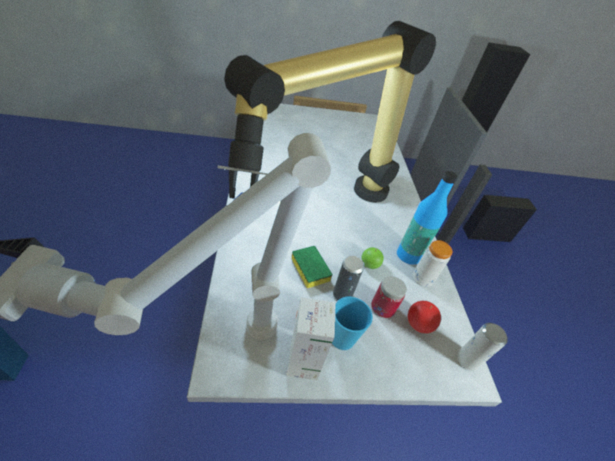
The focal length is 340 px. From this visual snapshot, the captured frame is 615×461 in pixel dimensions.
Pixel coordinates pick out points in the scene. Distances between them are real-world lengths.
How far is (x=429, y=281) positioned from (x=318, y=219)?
0.382m

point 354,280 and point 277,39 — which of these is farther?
point 277,39

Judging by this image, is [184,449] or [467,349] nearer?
[467,349]

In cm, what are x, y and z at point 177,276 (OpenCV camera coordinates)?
(-17.9, 6.3, 47.4)

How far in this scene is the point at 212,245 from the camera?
47.2 cm

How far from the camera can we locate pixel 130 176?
2.545 metres

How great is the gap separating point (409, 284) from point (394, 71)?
57.2 centimetres

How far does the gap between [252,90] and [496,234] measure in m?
2.383

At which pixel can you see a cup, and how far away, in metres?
[351,320], 0.811 metres

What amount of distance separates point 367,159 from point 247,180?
0.416 meters

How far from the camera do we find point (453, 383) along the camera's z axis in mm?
777

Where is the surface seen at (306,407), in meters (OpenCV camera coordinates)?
(-0.005, 0.817, 1.580)

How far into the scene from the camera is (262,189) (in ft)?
1.542

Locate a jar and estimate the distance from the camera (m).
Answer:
(388, 296), 0.814 m

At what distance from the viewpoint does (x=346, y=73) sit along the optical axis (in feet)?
2.647

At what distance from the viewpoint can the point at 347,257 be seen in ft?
2.693

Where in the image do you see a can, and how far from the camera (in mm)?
(482, 346), 736 mm

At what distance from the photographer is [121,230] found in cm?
216.8

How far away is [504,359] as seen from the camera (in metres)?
1.891

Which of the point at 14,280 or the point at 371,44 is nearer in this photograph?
the point at 14,280

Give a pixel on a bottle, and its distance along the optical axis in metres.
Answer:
(426, 222), 0.900 metres
